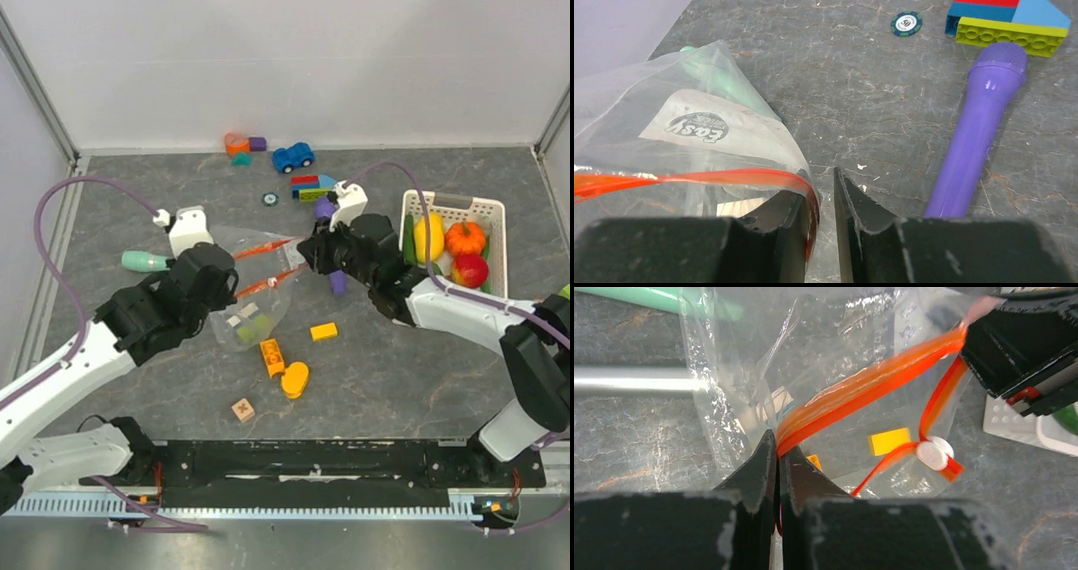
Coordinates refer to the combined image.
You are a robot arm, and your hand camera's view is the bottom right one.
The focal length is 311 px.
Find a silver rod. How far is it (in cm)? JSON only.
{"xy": [604, 378], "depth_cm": 30.4}
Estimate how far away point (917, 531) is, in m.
0.031
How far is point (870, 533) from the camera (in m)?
0.031
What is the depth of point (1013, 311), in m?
0.196
